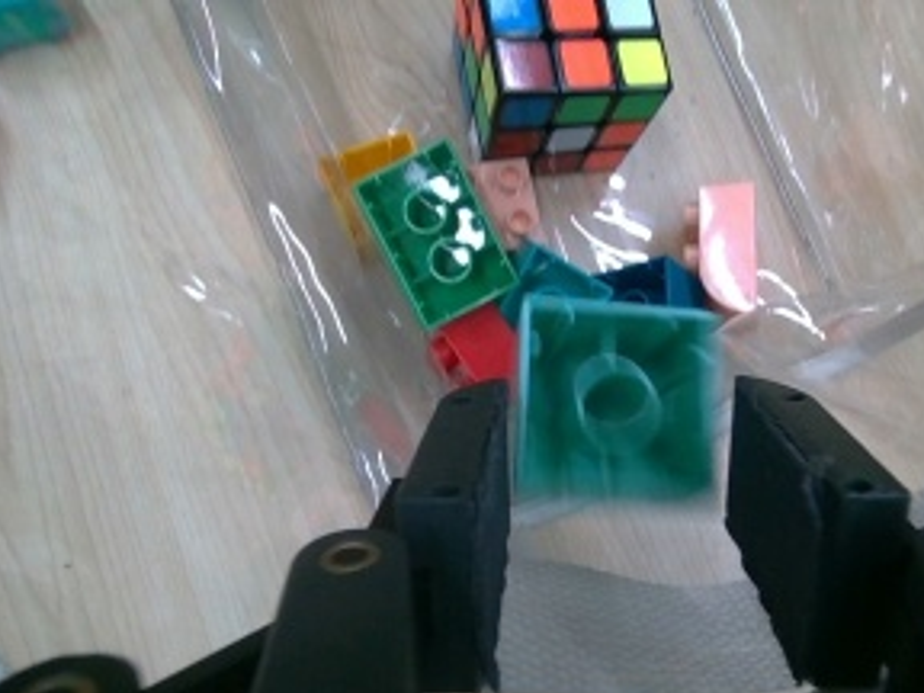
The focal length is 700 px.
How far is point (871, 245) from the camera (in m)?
0.290
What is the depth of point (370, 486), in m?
0.235
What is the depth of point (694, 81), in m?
0.281
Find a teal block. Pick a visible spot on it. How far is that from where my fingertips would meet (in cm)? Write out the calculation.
Where the fingertips would meet: pixel (619, 425), depth ≈ 11.2 cm
Teal block: pixel (421, 203), depth ≈ 20.9 cm
Ahead = object depth - fingertip depth = 20.9 - 11.2 = 9.7 cm
Right of the fingertips ≈ -5.1 cm
Down from the fingertips ≈ -6.1 cm
Total distance = sqrt(ahead^2 + right^2 + down^2) = sqrt(9.7^2 + (-5.1)^2 + (-6.1)^2) = 12.5 cm
